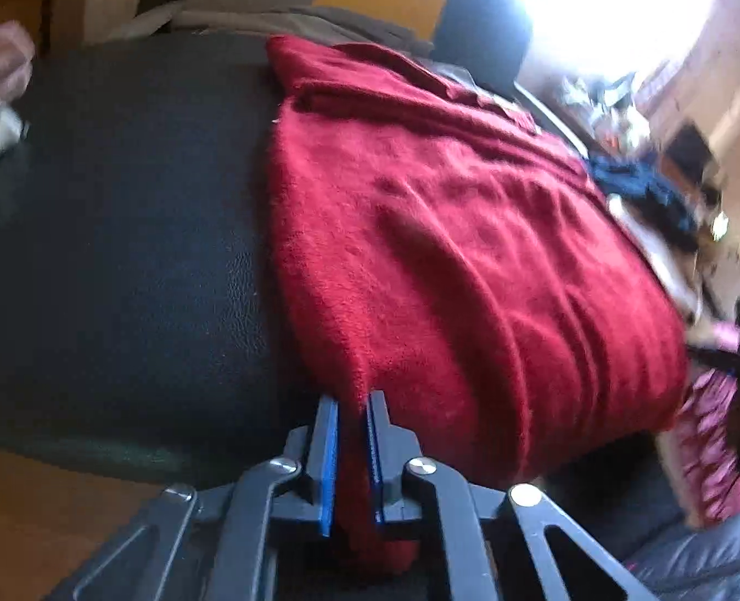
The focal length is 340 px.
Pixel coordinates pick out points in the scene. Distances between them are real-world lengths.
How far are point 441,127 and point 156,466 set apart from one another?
0.308 meters

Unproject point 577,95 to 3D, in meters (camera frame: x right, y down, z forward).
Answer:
(0.982, -0.959, 1.140)

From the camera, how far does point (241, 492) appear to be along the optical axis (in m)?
0.062

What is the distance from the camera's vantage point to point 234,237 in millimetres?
146

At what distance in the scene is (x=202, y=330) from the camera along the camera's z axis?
117 mm

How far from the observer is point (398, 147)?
0.233 metres

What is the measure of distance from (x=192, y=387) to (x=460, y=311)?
11.4 cm

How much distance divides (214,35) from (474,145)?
0.386 metres

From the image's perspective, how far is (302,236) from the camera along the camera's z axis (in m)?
0.146

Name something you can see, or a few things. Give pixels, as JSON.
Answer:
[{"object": "red knitted sweater", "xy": [446, 235]}]

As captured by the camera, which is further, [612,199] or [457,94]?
[612,199]

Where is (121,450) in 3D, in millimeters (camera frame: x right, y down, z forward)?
(-84, 51, 84)

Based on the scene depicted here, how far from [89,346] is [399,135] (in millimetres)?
250

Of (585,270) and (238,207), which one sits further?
(585,270)

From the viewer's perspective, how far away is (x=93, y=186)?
131 millimetres

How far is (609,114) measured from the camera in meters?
1.095

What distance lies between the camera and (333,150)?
20.7 cm

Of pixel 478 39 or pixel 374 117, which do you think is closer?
pixel 374 117
